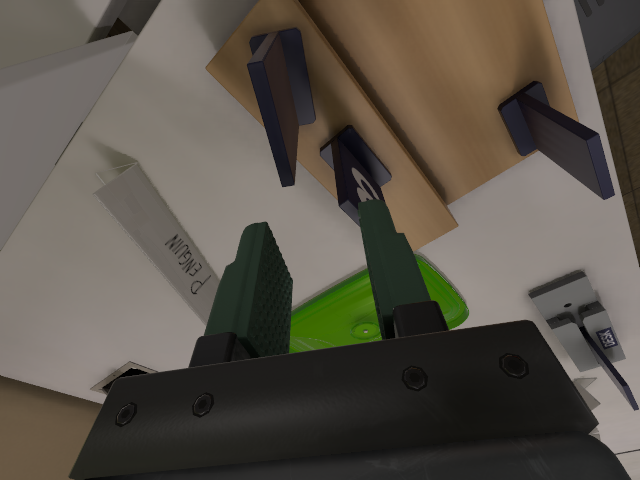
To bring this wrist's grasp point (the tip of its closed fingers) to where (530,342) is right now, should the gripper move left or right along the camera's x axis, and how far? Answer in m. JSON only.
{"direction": "right", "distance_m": 0.039}

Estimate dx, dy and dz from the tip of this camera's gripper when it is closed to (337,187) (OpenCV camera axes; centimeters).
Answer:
(0.8, -2.9, 2.5)

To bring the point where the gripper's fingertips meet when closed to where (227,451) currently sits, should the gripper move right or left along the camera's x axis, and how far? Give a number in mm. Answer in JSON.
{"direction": "left", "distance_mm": 18}

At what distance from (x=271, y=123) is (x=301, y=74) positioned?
2.86 inches

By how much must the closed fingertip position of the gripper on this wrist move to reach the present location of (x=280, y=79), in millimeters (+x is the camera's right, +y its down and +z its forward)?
(-19, -76, 8)

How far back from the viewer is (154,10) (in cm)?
18.6

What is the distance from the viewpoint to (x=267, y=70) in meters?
0.110

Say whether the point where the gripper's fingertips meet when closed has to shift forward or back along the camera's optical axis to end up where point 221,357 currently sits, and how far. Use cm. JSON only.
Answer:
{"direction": "back", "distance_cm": 5.5}

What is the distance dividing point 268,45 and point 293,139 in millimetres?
41

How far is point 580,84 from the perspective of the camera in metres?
0.219

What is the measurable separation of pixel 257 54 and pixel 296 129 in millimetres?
59

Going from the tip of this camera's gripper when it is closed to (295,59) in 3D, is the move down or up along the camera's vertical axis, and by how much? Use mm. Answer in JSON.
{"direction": "up", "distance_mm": 102}

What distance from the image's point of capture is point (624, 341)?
0.456 m

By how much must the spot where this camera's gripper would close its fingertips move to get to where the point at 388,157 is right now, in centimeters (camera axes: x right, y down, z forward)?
(4.7, -6.0, 8.2)

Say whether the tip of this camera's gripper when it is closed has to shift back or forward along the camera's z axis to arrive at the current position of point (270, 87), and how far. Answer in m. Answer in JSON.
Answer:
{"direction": "back", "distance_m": 0.020}

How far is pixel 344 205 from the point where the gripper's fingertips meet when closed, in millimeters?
26

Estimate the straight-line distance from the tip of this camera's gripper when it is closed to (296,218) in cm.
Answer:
16.3

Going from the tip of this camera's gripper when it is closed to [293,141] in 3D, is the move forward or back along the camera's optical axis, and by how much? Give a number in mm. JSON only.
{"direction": "forward", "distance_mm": 22}

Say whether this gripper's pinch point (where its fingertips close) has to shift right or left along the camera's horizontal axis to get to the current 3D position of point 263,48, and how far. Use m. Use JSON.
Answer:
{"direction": "left", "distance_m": 0.024}

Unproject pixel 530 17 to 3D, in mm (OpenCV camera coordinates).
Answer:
(129, -137, 187)
